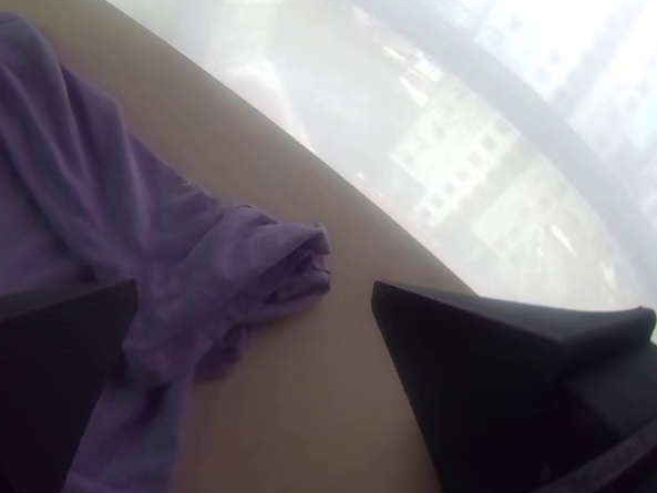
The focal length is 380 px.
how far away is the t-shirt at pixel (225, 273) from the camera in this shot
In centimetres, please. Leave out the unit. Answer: 23.2
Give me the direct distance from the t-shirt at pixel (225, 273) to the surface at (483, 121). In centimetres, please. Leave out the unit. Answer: 49.7
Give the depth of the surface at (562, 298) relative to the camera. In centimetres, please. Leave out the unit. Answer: 60.7
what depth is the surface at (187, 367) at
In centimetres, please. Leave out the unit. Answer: 21.5
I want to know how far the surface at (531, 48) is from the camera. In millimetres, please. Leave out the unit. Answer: 456
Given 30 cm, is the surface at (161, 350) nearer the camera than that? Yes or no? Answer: Yes
